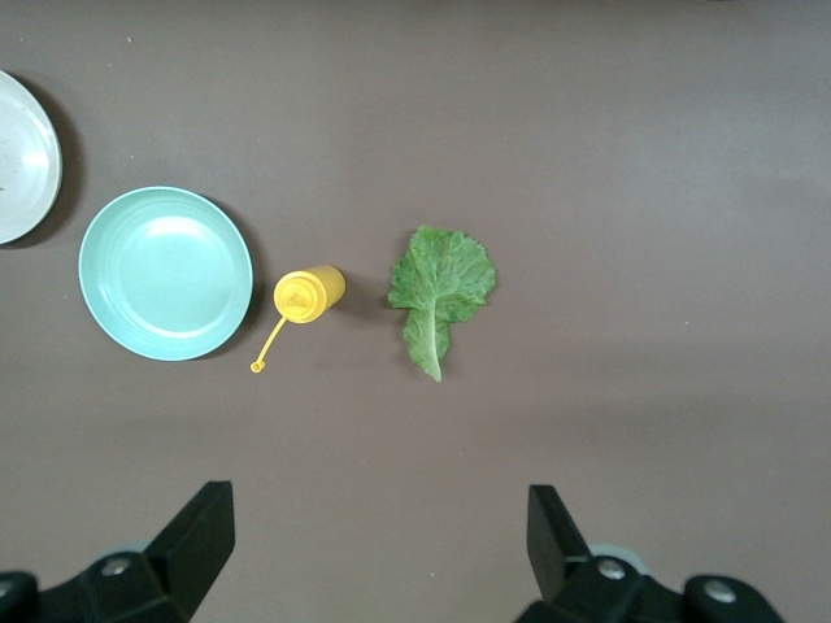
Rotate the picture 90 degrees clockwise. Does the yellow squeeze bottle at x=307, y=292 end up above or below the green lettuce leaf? above
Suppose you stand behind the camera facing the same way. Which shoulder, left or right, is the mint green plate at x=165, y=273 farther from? right
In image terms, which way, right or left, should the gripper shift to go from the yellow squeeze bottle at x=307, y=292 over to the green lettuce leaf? right
